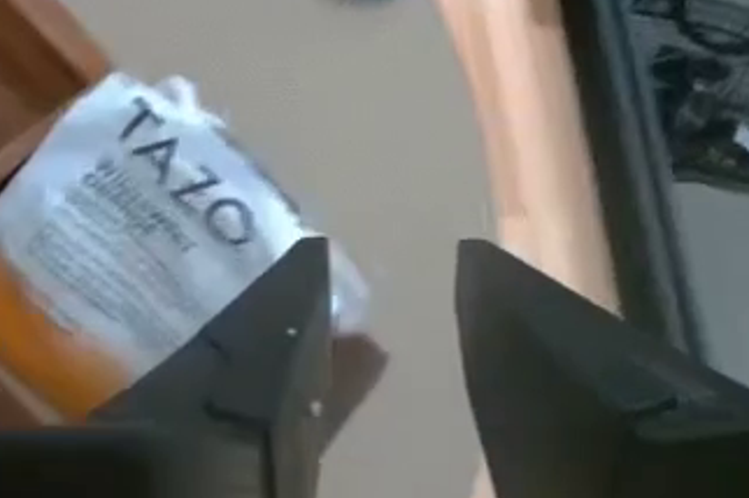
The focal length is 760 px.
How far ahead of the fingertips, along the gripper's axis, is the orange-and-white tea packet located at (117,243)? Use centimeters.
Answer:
3.6
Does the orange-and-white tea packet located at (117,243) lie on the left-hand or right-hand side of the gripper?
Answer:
left
